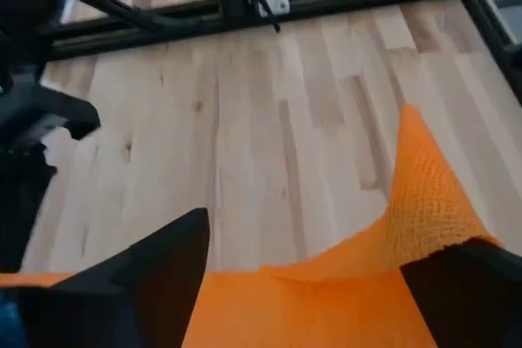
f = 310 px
(1) Would moving the gripper 3.7 inches in its pointing direction leave it still before the orange fabric located at (332, 301)? Yes or no?
Solution: Yes.
(2) Where does the orange fabric located at (332, 301) sit, left or right, with respect to the gripper?
Solution: Right.
(3) Vertically, in the tool's frame, how far is it from the tool tip's line to the orange fabric located at (332, 301)?
Solution: 7.2 inches down.
